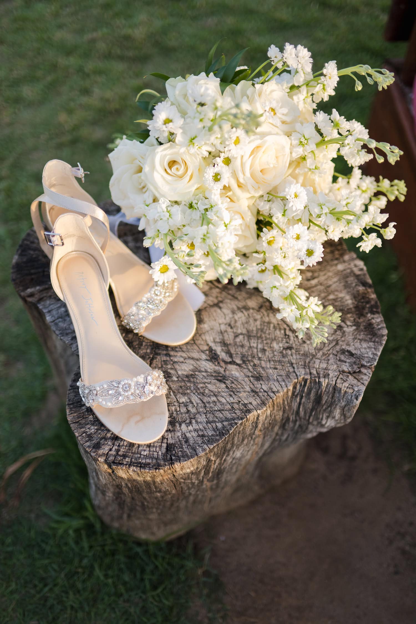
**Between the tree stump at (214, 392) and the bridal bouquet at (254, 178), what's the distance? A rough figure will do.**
~0.22 metres

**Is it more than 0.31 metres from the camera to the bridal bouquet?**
yes

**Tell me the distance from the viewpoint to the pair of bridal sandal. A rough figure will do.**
~0.69 metres

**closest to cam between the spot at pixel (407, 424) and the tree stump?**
the tree stump

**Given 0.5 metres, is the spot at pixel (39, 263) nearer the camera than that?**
no

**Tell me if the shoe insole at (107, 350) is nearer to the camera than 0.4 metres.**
no

